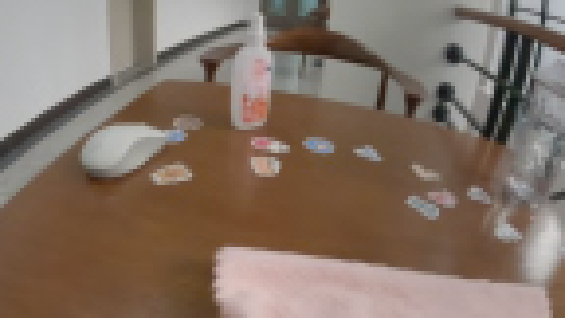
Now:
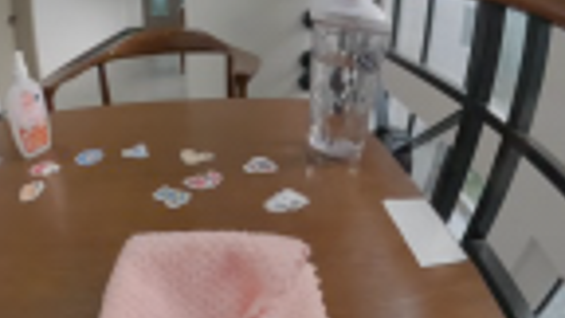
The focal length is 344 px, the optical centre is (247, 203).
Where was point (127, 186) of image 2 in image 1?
[377, 187]
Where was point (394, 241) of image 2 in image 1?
out of view
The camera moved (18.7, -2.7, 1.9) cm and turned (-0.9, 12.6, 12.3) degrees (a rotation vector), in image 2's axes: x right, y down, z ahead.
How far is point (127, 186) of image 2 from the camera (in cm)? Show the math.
Same point in image 1: (377, 187)
Lens distortion: too large to triangulate
Depth by eye ≈ 36.5 cm
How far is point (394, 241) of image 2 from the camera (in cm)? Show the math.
Same point in image 1: out of view, so can't triangulate
Depth by eye ≈ 30.2 cm
